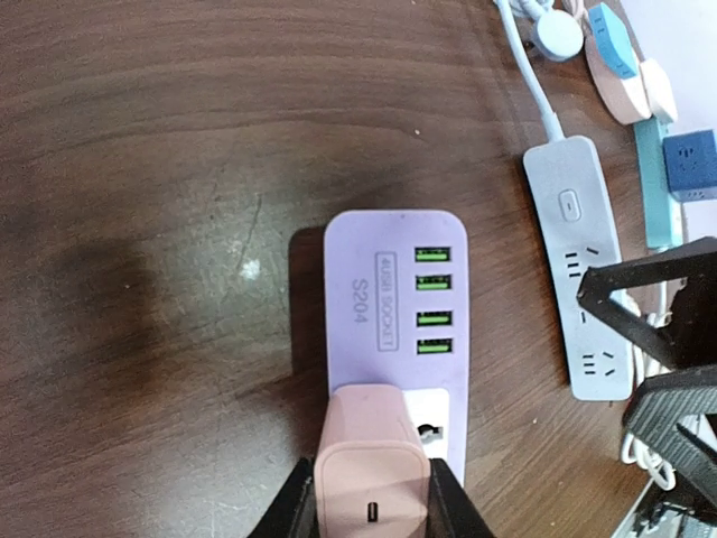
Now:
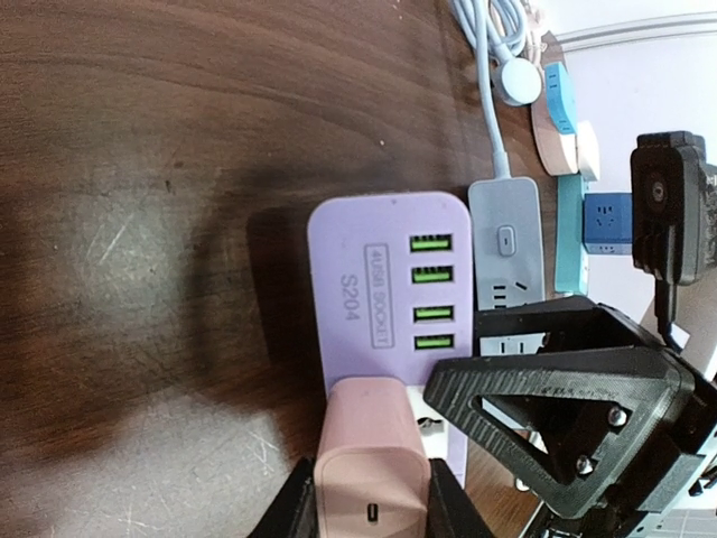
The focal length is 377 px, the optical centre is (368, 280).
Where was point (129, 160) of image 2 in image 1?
[174, 205]
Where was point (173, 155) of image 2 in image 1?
[211, 192]
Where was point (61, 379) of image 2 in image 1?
[145, 389]
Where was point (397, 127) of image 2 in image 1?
[431, 112]
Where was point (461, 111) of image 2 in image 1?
[502, 79]
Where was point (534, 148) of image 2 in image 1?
[599, 99]
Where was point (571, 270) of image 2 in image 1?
[663, 223]
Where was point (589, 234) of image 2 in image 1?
[674, 182]
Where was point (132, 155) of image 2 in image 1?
[176, 200]
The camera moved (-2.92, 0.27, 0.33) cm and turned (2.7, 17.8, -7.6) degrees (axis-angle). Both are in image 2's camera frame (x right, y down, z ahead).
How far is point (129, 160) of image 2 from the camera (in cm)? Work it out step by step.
Same point in image 1: (174, 205)
Lens distortion: too large to triangulate
Depth ≈ 9.5 cm
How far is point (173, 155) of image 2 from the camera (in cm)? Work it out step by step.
Same point in image 1: (211, 192)
Lens distortion: too large to triangulate
Depth ≈ 10.5 cm
